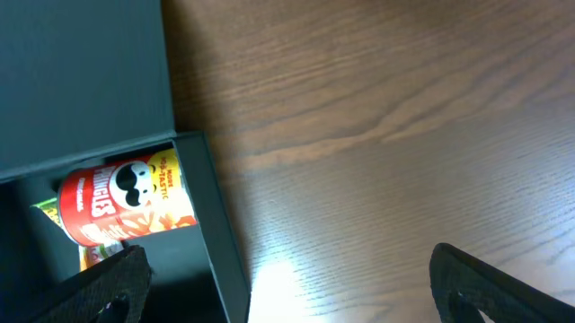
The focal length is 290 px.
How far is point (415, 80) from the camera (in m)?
0.28
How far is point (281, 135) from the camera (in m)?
0.28
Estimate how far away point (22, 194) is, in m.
0.28
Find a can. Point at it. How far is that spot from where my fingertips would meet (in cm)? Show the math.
Where the fingertips would meet: at (284, 267), depth ~ 9.5 cm
Can: at (124, 201), depth ~ 21.8 cm
Ahead = object depth - fingertip depth = 21.8 - 9.5 = 12.3 cm
Right of the fingertips ~ -12.0 cm
Down from the fingertips ~ -0.4 cm
Straight-line distance = sqrt(ahead**2 + right**2 + down**2) = sqrt(12.3**2 + (-12.0)**2 + (-0.4)**2) = 17.2 cm
